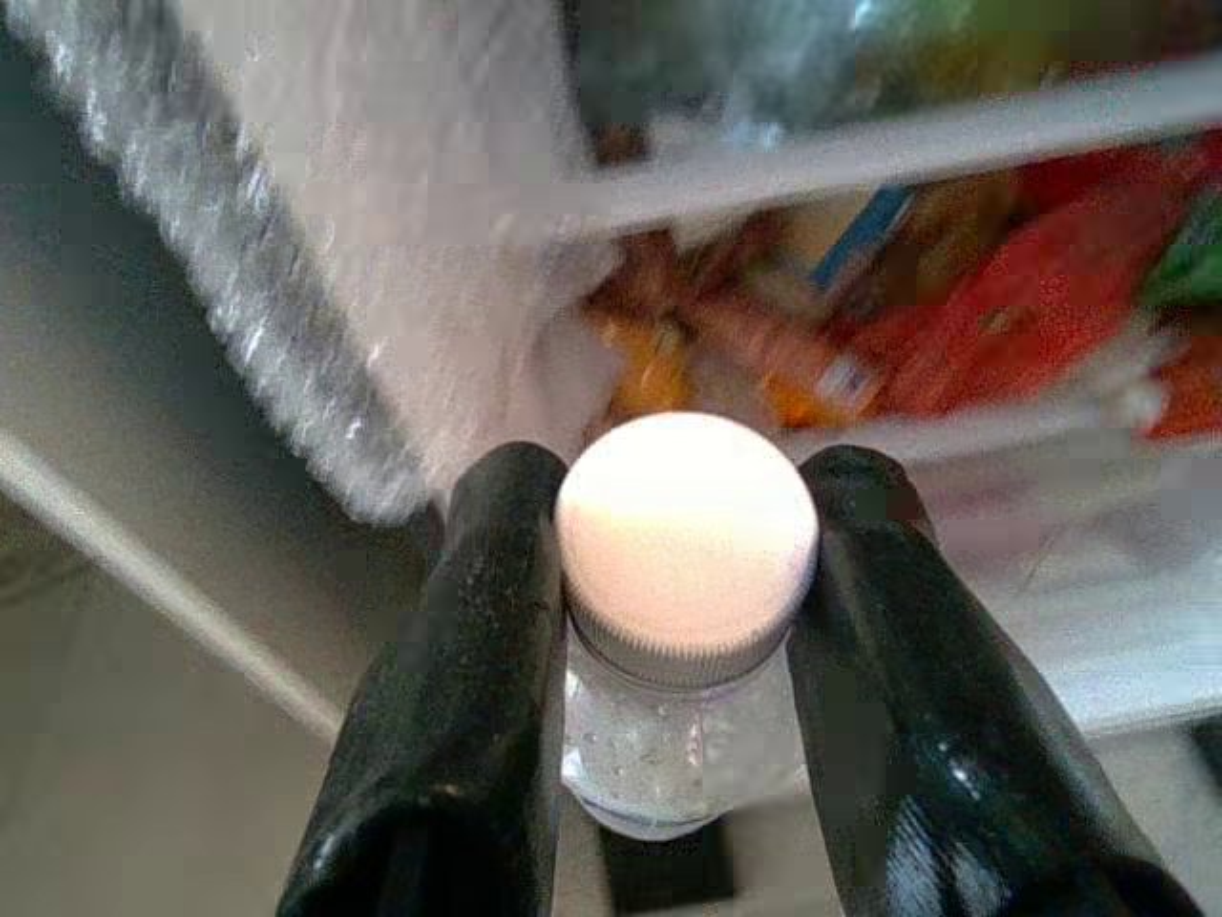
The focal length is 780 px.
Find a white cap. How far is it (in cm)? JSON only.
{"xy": [684, 514], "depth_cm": 8.4}
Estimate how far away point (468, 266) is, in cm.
25.1
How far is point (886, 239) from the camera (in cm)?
48.7
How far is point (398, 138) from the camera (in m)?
0.204
